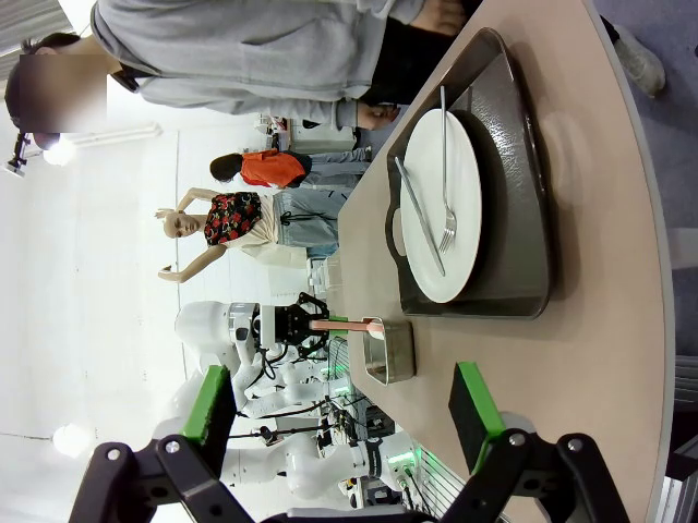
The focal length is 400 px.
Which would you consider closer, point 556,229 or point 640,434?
point 640,434

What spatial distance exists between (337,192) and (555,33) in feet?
5.78

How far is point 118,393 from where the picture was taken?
12.294 ft

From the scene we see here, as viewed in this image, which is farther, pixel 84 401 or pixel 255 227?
pixel 84 401

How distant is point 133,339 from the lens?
3891mm

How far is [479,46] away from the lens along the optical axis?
1.194 ft

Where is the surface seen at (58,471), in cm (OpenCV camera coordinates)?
(-346.3, 242.0, 330.9)

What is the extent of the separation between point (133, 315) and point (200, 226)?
2.62 metres

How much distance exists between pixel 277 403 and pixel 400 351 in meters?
1.66

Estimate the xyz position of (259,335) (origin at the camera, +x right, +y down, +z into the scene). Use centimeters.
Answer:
(-16.9, 12.5, 71.3)

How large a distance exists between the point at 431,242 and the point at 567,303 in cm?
26.9

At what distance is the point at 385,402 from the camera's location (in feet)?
3.00

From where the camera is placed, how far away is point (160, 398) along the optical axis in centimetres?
388.3

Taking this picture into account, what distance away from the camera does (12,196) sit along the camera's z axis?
360.4 centimetres

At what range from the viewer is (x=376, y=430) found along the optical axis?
2.13 meters

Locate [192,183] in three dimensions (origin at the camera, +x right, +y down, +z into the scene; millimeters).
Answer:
(-1840, -979, 4303)

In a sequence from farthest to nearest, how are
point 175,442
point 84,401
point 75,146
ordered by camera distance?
1. point 75,146
2. point 84,401
3. point 175,442

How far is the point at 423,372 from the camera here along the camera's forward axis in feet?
2.16

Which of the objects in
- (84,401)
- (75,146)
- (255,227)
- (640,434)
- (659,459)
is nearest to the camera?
(659,459)

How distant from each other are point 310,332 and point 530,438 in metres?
0.69

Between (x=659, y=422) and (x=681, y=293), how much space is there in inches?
37.94

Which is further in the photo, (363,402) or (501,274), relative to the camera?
(363,402)

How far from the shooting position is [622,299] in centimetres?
24.6
